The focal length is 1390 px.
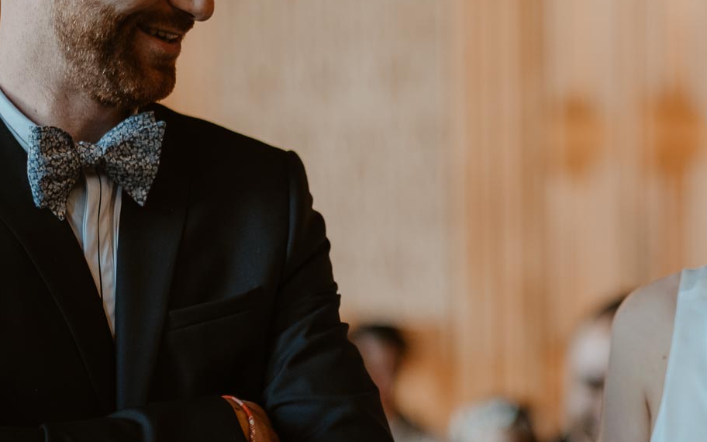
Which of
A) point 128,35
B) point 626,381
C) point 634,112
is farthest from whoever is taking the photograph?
point 634,112

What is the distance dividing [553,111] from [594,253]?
0.83 metres

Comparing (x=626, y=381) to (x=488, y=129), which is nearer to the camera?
(x=626, y=381)

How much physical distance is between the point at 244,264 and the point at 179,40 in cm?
27

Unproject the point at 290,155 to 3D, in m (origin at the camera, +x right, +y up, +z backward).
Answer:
(-0.08, 0.08, -1.75)

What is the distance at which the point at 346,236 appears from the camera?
8.82m

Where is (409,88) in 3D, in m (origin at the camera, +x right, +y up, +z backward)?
(0.34, 0.80, -8.41)

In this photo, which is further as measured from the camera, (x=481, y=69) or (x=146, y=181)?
(x=481, y=69)

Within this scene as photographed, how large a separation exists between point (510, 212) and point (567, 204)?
353mm

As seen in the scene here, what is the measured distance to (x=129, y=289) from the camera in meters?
1.59

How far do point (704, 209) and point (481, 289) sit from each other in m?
1.46

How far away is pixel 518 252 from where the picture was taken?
7699 millimetres

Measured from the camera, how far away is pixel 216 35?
957 cm

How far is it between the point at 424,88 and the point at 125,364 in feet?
22.4

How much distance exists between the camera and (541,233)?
25.1ft

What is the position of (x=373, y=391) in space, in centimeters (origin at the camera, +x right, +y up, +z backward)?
(2, -21, -172)

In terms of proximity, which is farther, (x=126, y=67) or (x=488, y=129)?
(x=488, y=129)

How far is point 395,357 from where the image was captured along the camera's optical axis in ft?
18.5

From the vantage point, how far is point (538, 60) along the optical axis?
25.2ft

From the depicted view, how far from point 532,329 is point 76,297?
20.5 ft

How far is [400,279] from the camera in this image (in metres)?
8.50

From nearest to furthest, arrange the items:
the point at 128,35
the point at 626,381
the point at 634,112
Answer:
the point at 128,35, the point at 626,381, the point at 634,112

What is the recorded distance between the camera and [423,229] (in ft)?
27.4
